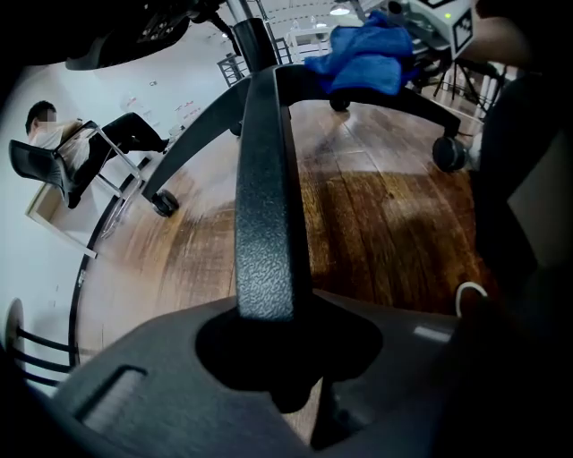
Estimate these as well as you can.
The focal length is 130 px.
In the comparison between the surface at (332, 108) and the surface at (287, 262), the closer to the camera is the surface at (287, 262).
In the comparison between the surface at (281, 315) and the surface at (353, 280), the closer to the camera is the surface at (281, 315).
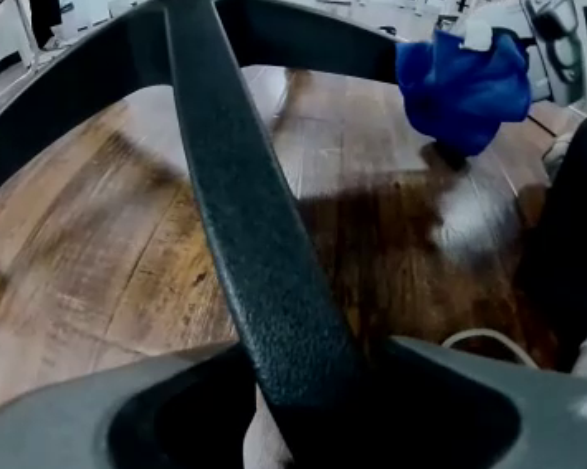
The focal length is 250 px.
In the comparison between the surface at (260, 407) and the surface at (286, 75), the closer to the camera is the surface at (260, 407).
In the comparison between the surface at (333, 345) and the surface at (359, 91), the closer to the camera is the surface at (333, 345).
